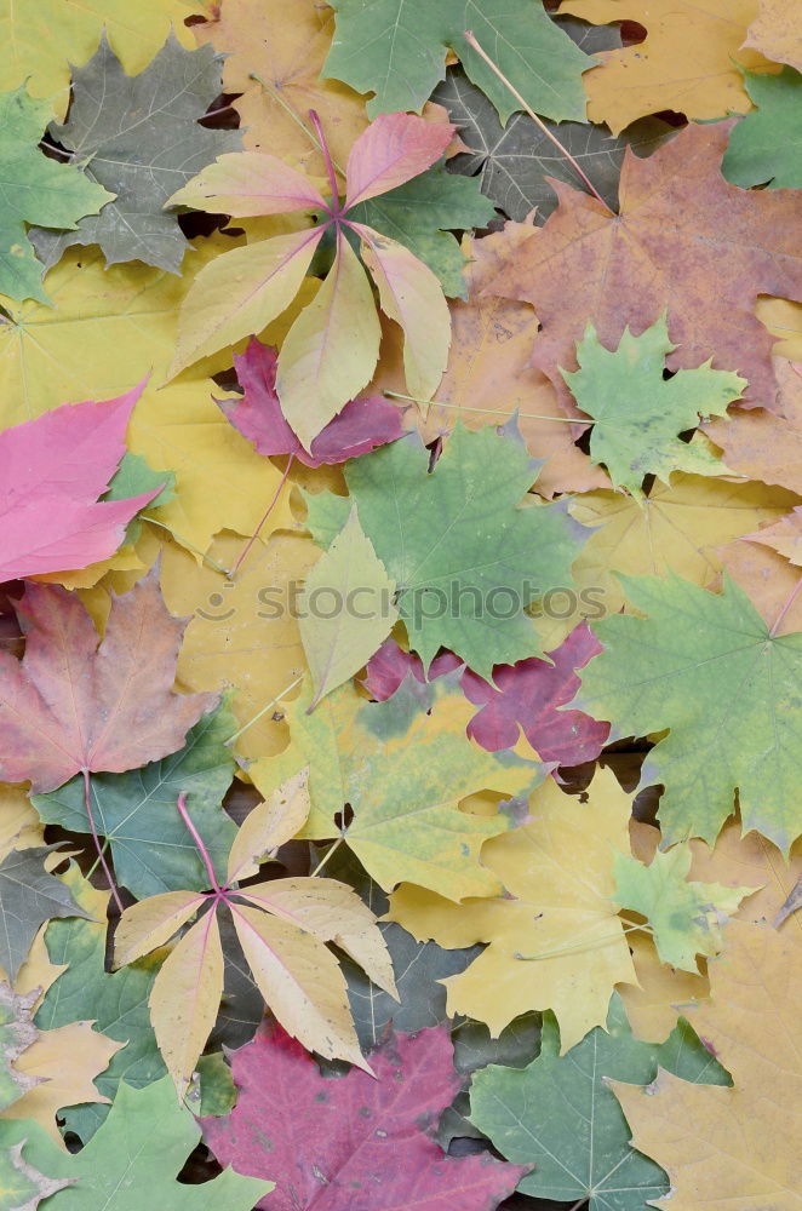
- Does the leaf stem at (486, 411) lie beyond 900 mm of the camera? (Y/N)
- N
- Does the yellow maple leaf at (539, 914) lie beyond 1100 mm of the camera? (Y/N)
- N
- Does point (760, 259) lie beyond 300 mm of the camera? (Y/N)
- Y
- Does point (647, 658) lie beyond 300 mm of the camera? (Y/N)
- Y
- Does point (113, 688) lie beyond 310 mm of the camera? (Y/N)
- Y
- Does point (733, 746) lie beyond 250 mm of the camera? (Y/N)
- Y
